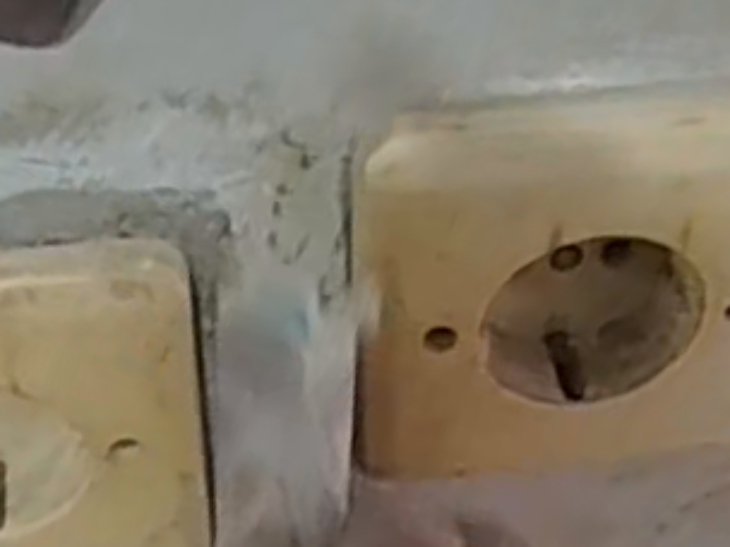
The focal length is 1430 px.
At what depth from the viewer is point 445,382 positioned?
9.80 inches

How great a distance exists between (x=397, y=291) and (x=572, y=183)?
0.033 meters

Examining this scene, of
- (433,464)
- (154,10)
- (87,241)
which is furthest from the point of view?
(433,464)

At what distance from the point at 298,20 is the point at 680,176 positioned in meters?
0.065

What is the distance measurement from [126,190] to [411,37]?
0.166 feet

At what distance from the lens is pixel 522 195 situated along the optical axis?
0.737ft

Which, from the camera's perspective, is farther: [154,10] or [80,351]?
[80,351]

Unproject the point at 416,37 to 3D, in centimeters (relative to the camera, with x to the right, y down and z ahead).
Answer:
(0.8, -3.5, 21.4)

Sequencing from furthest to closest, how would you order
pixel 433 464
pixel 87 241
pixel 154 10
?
pixel 433 464 → pixel 87 241 → pixel 154 10

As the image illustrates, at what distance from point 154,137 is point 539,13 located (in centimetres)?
6.1

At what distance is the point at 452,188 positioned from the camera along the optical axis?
0.222 metres

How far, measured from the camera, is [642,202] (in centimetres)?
22.9

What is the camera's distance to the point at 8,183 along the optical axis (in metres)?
0.219

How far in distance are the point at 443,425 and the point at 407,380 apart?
1.3cm

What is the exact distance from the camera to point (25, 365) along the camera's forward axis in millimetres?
231

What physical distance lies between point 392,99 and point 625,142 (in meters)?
0.037

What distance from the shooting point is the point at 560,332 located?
0.886 ft

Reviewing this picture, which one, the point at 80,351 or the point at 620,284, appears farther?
the point at 620,284

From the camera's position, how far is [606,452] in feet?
0.872

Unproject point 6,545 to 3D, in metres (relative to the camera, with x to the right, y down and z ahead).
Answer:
(-0.067, 0.051, 0.261)

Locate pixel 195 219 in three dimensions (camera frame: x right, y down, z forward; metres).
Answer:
(-0.027, -0.009, 0.230)

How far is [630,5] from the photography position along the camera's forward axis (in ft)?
0.708
